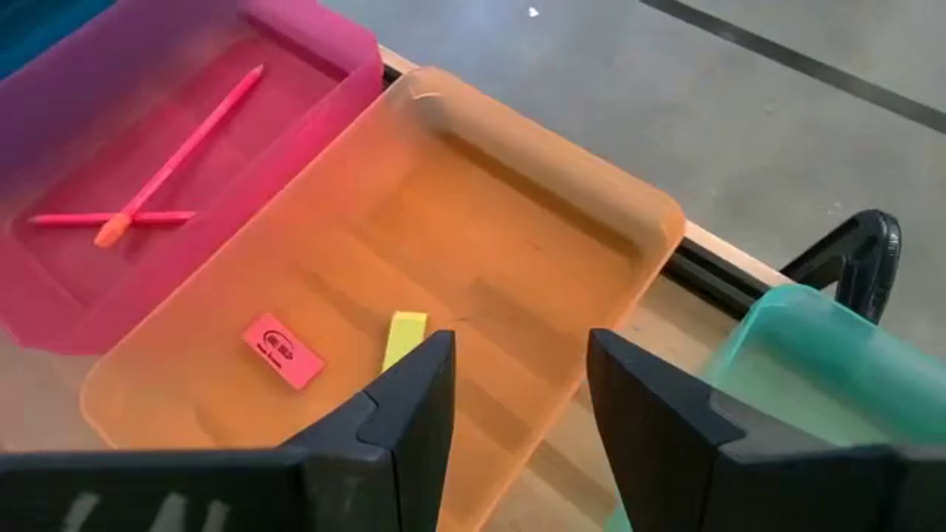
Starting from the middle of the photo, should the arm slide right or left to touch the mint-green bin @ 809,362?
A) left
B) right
B)

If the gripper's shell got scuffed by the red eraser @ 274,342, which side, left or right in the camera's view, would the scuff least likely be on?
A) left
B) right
B)

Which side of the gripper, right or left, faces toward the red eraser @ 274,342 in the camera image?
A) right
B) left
B)

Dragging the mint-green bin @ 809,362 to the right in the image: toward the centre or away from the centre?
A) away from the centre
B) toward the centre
A)

